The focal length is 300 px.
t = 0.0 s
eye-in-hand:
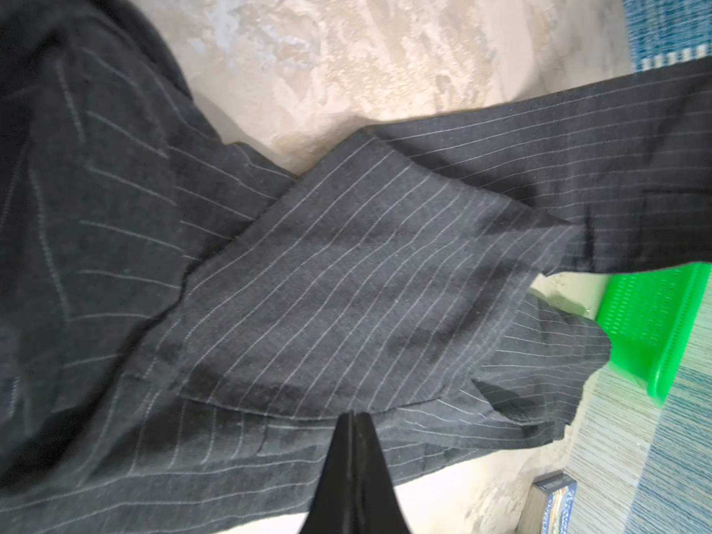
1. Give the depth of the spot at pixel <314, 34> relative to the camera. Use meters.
0.148 m
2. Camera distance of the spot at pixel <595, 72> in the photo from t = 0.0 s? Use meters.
0.350 m
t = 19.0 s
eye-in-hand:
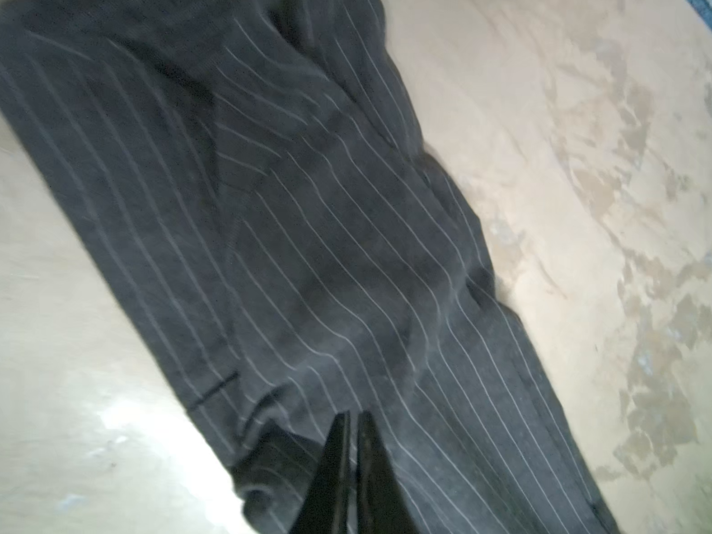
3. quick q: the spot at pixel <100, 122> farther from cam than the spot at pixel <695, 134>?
no
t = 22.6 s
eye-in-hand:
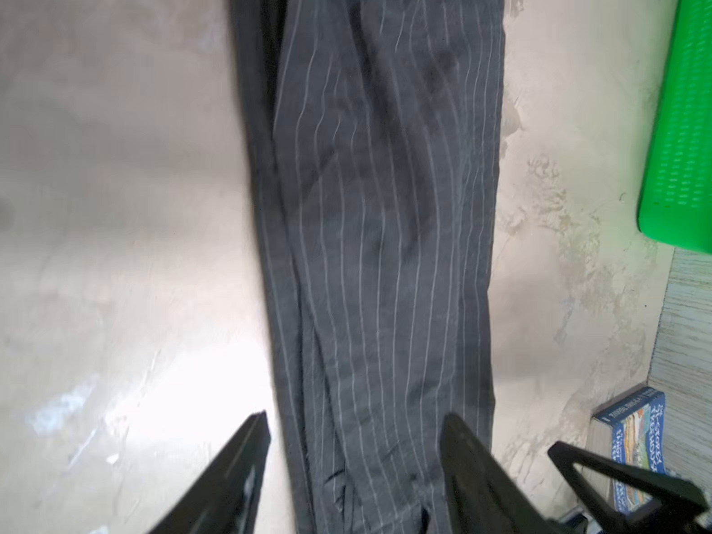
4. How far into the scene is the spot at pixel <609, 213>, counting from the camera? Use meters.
0.367 m
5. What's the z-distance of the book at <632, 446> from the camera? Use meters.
0.452 m
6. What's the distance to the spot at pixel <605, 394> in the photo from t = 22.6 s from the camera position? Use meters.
0.442 m
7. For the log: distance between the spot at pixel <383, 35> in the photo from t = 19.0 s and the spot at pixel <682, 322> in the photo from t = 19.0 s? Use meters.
0.313 m
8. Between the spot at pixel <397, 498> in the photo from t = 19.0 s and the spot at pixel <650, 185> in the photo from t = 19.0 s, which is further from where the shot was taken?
the spot at pixel <650, 185> in the photo from t = 19.0 s
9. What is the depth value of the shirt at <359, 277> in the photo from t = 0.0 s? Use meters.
0.172 m
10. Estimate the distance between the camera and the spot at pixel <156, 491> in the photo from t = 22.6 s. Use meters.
0.163 m
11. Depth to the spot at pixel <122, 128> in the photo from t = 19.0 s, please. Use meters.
0.143 m
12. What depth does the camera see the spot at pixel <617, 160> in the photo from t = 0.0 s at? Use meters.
0.257 m
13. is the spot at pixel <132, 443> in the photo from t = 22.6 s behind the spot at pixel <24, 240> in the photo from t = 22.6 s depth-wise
yes
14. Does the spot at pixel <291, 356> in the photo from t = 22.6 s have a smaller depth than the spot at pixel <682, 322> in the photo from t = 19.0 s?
yes
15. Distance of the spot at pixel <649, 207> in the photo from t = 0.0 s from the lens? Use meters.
0.260 m
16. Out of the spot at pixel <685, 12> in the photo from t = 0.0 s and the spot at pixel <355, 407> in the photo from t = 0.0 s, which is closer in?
the spot at pixel <355, 407> in the photo from t = 0.0 s
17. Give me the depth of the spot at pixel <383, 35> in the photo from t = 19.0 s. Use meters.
0.173 m
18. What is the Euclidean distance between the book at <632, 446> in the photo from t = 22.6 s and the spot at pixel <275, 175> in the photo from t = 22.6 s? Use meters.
0.606 m
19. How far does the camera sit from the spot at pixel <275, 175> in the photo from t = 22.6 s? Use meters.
0.158 m
